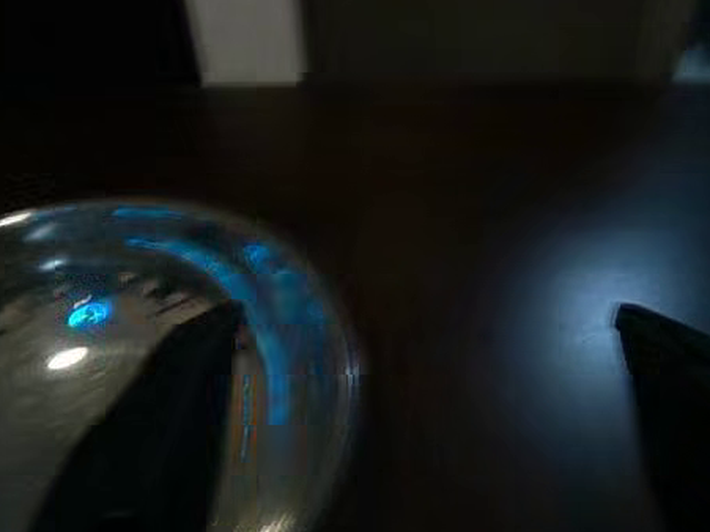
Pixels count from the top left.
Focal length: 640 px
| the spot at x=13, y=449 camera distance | 20 centimeters |
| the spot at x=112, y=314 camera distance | 23 centimeters |
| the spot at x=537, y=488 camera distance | 20 centimeters |
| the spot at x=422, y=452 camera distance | 22 centimeters |
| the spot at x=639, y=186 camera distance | 34 centimeters |
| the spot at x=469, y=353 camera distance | 25 centimeters |
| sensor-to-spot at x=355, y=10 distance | 83 centimeters |
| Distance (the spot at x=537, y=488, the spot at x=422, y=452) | 4 centimeters |
